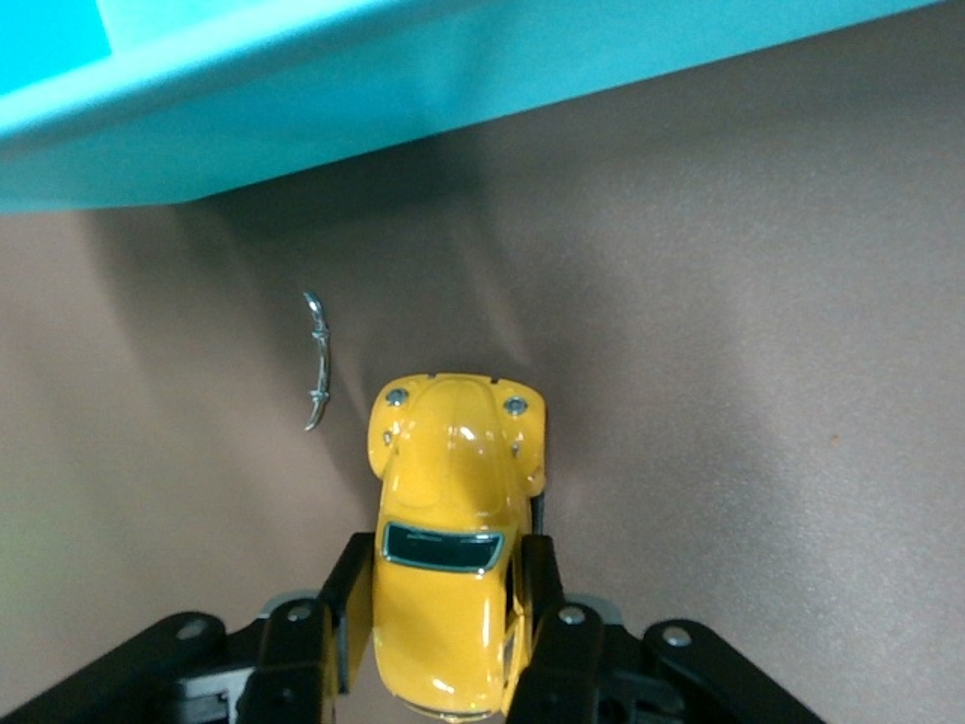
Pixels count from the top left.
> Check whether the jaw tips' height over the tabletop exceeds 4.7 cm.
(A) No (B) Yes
(A)
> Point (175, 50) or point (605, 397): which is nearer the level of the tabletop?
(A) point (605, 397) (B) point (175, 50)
(A)
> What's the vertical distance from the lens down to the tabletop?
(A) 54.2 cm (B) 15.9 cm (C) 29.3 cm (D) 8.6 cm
(B)
